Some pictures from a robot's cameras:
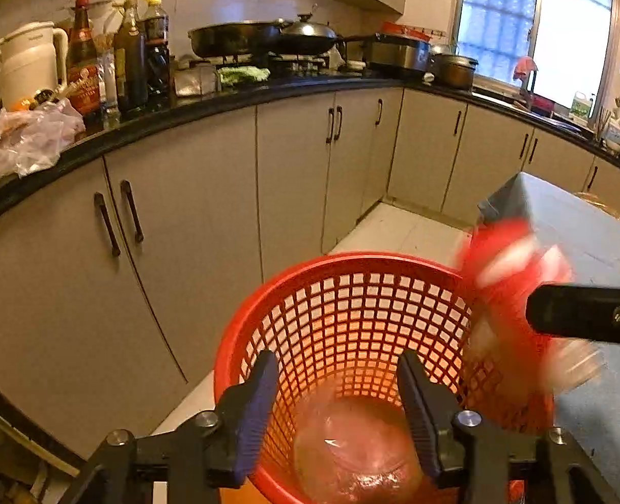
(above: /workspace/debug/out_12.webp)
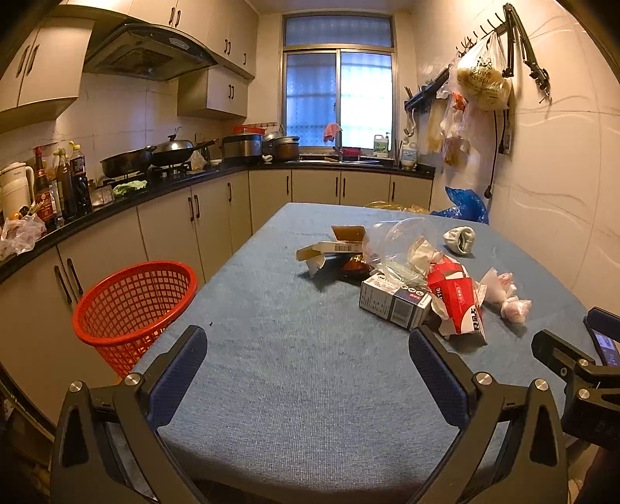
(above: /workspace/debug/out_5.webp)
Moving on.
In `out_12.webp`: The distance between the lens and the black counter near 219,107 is 58.3 cm.
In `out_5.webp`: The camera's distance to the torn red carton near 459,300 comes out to 20.5 cm.
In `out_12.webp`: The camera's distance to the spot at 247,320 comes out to 18.9 cm.
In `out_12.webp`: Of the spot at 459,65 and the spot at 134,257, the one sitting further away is the spot at 459,65.
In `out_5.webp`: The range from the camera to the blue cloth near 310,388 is 17.1 cm.
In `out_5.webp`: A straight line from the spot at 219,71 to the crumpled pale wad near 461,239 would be 202.7 cm long.
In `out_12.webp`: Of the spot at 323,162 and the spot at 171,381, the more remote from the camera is the spot at 323,162.
